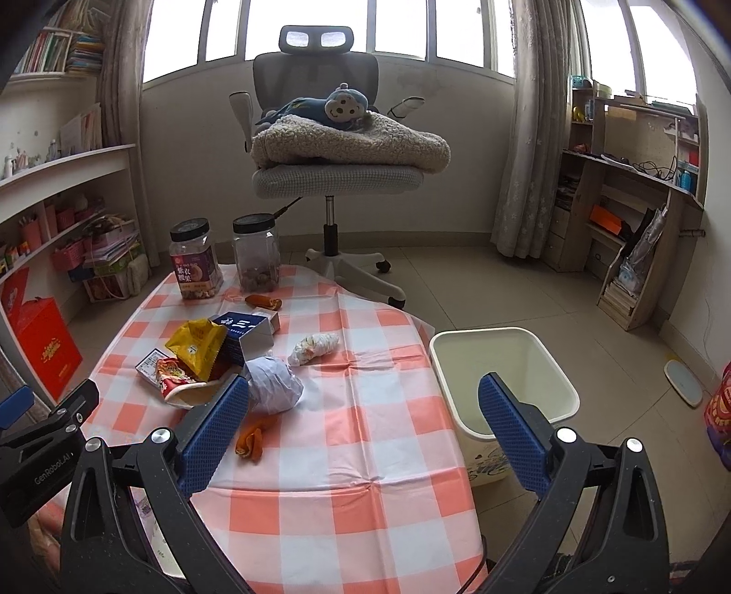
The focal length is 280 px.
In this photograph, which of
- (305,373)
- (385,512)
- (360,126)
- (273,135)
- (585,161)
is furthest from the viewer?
(585,161)

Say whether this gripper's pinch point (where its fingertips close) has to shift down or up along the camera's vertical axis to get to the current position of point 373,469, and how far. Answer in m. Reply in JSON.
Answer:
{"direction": "down", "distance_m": 0.158}

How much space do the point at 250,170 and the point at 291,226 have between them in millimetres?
381

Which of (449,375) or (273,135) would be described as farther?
(273,135)

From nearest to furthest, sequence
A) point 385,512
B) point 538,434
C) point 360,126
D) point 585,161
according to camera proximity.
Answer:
point 538,434 < point 385,512 < point 360,126 < point 585,161

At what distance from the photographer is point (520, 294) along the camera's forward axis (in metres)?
1.361

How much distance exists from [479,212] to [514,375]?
1.308 meters

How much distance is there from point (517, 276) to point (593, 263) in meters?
0.539

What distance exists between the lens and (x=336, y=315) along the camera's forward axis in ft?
1.812

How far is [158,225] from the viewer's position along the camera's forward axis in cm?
122.4

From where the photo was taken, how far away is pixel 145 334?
420 millimetres

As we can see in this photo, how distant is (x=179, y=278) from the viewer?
1.756 ft

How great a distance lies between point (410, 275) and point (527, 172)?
843mm

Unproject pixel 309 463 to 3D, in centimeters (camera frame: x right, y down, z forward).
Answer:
(-6.4, 18.8, 27.9)

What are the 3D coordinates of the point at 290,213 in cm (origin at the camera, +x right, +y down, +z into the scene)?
(-39.8, -45.3, 140.5)

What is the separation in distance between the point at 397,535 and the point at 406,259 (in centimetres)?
148.2

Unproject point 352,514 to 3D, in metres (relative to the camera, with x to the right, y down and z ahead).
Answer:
(-0.013, 0.222, 0.228)

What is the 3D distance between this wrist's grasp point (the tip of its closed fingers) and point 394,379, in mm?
303

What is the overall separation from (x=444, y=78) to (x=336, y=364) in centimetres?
155.3

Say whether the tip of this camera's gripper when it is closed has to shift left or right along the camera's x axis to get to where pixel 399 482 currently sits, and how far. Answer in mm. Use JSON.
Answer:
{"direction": "right", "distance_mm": 37}

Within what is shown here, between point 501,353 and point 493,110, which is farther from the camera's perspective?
point 493,110

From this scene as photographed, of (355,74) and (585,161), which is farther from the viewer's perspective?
(585,161)

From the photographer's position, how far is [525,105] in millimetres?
1038

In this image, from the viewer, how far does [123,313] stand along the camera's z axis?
86.8cm

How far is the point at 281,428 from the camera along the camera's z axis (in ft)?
1.040

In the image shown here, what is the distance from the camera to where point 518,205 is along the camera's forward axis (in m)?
1.270

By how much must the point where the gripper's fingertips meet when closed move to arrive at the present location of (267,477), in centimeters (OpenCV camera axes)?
(-11.0, 16.2, 12.4)
